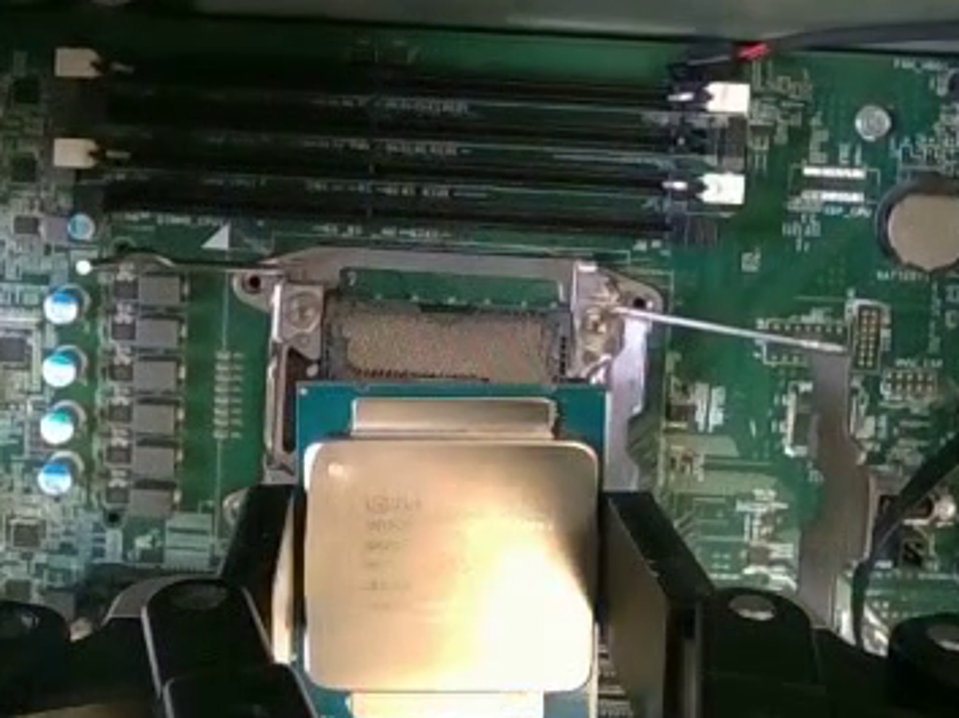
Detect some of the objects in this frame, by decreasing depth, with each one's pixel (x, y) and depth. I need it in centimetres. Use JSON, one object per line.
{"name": "black RAM slot", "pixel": [207, 197], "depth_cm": 25.8}
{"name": "black RAM slot", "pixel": [417, 161], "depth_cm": 25.7}
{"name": "black RAM slot", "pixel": [514, 126], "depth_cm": 25.6}
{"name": "blue capacitor", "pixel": [58, 425], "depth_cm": 25.5}
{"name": "blue capacitor", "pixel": [63, 305], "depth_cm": 25.5}
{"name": "blue capacitor", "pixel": [58, 477], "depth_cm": 25.5}
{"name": "blue capacitor", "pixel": [61, 368], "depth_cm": 25.5}
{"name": "metal CPU socket", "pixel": [433, 567], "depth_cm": 14.1}

